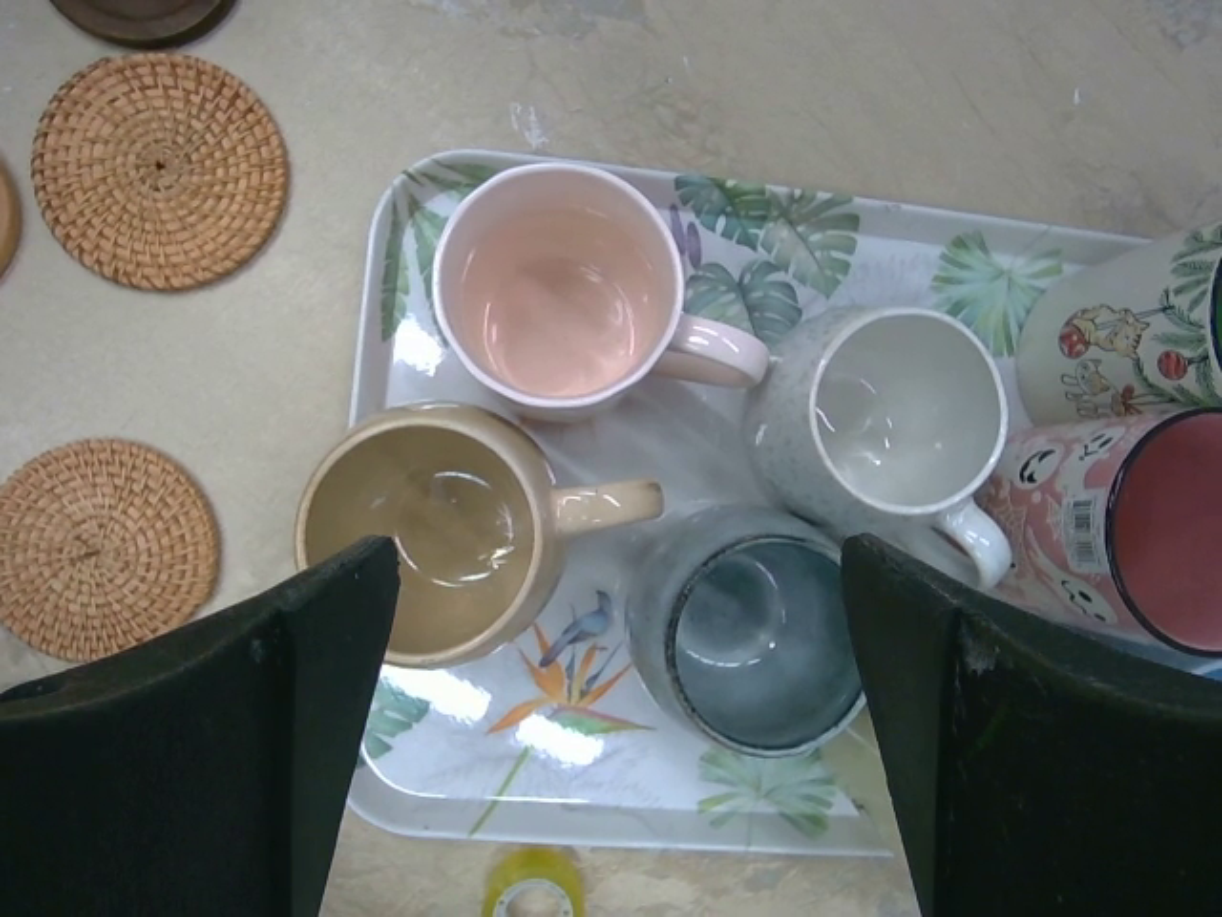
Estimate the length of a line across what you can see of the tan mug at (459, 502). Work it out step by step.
Physical size ≈ 8.7 cm
Edge pixels: (384, 413), (544, 603)
Apparent size = sqrt((544 - 384)^2 + (603 - 413)^2) = 248 px
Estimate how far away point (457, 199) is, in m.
0.348
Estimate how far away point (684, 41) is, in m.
0.365
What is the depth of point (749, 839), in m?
0.352
